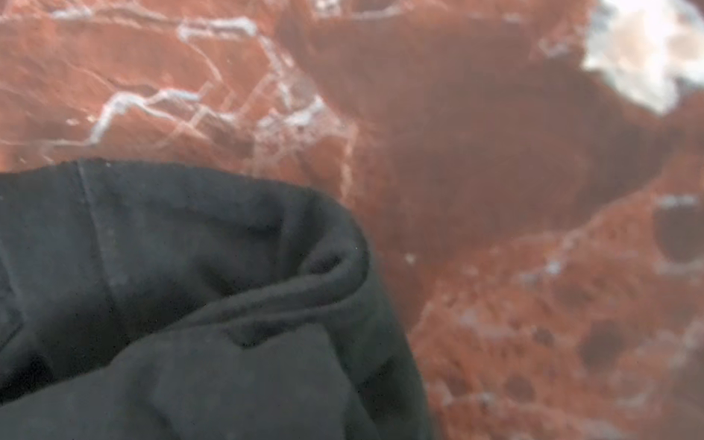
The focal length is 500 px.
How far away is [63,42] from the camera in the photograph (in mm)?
107

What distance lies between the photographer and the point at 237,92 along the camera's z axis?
0.362 ft

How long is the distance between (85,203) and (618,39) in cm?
11.6

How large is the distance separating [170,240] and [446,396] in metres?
0.06

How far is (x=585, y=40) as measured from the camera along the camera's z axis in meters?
0.12

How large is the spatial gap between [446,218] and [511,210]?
13 mm

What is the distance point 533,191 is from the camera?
114 mm

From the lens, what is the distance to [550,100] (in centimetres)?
11.5

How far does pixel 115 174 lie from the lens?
4.12 inches

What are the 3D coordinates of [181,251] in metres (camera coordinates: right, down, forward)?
(-0.038, 0.007, 0.107)

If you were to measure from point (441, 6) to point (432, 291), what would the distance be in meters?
0.06

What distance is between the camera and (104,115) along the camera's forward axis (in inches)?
4.25

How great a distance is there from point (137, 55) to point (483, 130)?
78 millimetres

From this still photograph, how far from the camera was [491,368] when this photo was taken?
0.11m

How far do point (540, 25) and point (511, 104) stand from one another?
0.02 m

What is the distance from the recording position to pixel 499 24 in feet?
0.38

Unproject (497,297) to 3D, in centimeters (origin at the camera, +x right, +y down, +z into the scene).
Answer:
(2.7, 1.4, 11.4)

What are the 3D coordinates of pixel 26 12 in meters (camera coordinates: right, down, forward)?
(-0.081, -0.049, 0.107)
